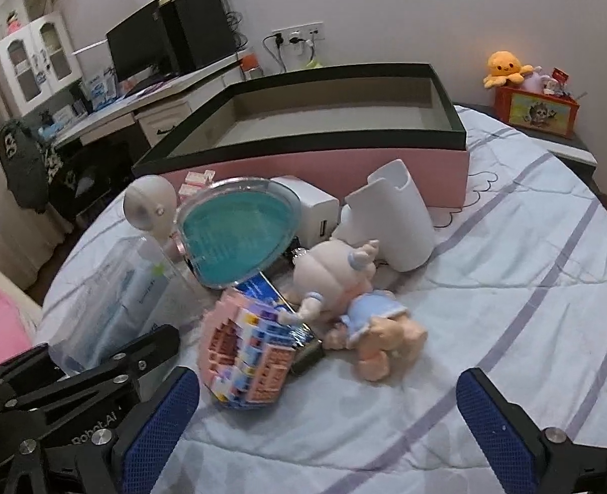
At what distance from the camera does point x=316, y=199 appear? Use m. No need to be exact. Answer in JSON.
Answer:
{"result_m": 0.19}
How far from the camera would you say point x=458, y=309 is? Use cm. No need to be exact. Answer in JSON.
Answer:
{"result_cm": 15}
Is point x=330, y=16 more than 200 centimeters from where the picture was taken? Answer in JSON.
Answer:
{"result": false}
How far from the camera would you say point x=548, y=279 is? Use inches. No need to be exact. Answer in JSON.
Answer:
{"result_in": 6}
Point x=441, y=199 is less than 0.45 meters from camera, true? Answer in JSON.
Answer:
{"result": true}
